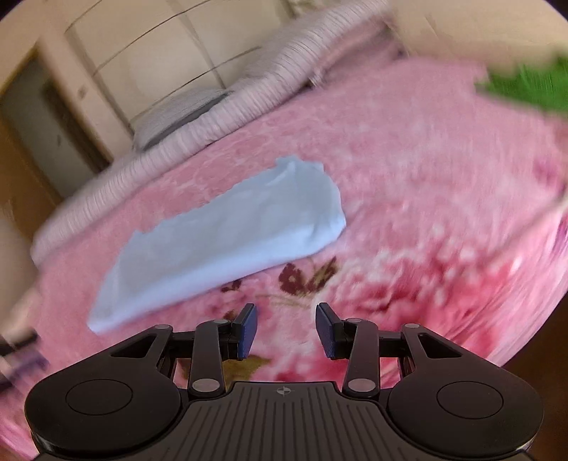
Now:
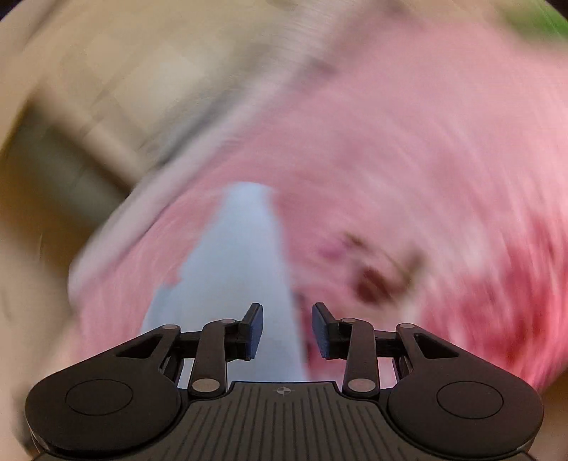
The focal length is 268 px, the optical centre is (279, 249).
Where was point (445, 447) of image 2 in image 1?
on the gripper
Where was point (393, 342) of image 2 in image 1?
on the gripper
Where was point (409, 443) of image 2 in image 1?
on the gripper
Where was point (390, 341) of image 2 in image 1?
on the gripper
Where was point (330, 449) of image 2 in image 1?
on the gripper
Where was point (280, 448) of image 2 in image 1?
on the gripper
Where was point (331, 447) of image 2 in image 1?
on the gripper
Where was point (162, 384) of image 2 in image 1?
on the gripper
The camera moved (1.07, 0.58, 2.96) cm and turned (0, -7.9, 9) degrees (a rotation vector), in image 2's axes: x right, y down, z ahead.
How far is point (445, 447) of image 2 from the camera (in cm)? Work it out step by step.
Match in image 1: it moves with the camera, so can't triangulate
Depth by eye ≈ 3.3 cm
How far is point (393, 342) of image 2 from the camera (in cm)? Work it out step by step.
Match in image 1: it moves with the camera, so can't triangulate
Depth by eye ≈ 8.4 cm
